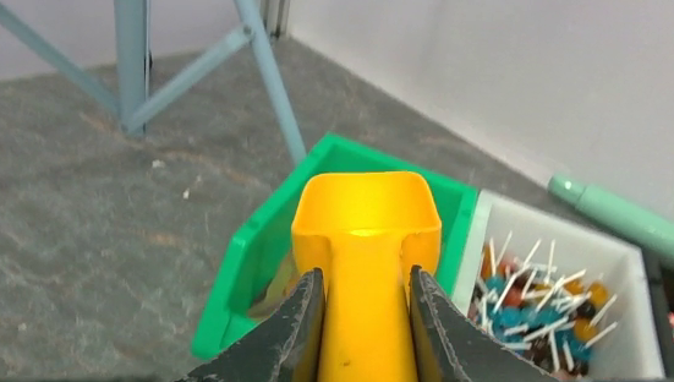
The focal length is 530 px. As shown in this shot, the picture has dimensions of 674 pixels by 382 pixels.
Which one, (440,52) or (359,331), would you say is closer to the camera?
(359,331)

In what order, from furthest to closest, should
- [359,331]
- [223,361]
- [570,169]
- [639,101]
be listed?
[570,169] > [639,101] > [359,331] > [223,361]

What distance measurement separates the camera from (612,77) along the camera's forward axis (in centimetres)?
51.4

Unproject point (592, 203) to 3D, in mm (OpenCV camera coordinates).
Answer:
(256, 13, 510)

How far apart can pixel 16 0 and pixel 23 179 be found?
0.838 ft

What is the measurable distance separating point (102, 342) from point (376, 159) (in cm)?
21.1

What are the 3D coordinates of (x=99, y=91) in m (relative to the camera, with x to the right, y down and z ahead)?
(-0.181, -0.076, 0.425)

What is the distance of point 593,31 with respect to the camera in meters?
0.515

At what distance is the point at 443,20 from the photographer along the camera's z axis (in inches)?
24.70

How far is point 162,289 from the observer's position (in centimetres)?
35.0

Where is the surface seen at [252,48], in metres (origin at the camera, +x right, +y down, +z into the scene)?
(-0.057, -0.097, 0.375)

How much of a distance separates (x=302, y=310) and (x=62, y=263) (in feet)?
0.971

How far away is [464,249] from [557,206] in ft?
0.864

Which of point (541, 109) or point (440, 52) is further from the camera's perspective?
point (440, 52)

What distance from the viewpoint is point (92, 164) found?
444mm

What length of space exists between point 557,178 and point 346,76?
296mm

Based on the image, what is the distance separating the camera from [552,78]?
0.556m

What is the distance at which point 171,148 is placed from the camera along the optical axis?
0.485m

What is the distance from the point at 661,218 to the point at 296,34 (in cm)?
55.0

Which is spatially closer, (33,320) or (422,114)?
(33,320)

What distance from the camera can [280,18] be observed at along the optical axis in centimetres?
79.6

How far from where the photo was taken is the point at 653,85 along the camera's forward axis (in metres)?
0.490

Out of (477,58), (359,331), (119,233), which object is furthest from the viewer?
(477,58)
